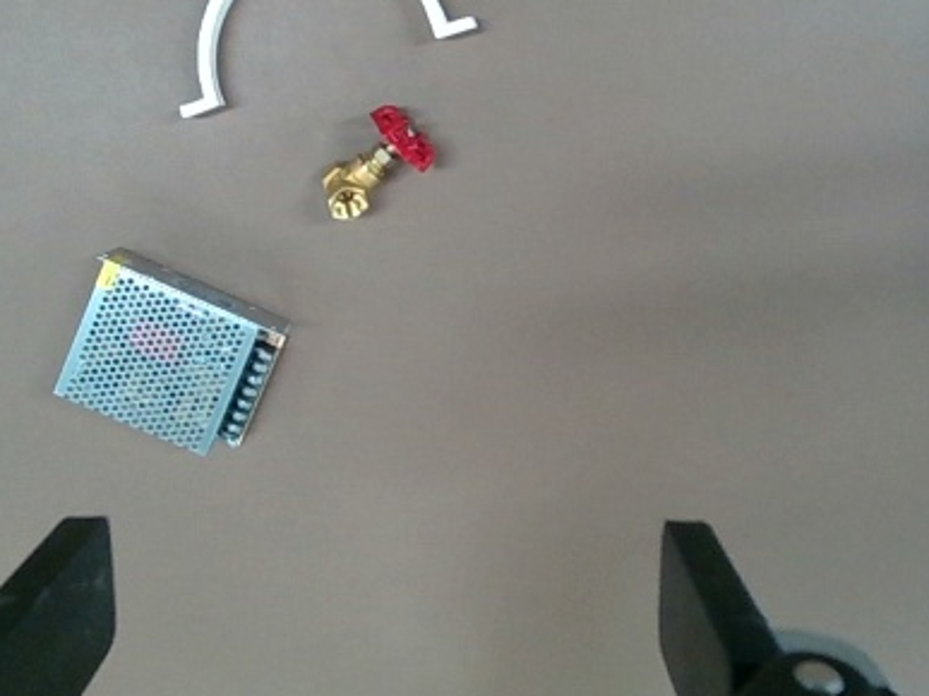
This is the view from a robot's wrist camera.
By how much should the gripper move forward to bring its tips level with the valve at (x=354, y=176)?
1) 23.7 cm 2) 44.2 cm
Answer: 2
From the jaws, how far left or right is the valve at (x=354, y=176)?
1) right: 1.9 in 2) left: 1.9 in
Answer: 2
